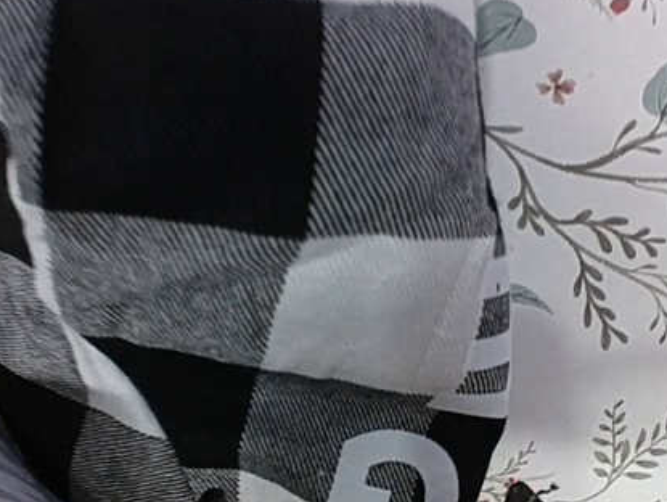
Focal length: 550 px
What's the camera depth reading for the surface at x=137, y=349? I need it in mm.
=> roughly 99 mm
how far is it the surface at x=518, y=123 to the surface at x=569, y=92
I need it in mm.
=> roughly 19 mm
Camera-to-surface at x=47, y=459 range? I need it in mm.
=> roughly 117 mm
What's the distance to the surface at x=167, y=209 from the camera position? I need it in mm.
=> roughly 75 mm
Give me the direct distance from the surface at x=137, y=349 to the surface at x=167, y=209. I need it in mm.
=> roughly 36 mm
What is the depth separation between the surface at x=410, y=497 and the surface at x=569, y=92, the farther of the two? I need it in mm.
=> roughly 41 mm
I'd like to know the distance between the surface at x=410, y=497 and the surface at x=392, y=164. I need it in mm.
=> roughly 70 mm
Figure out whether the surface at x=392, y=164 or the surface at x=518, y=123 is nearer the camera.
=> the surface at x=392, y=164
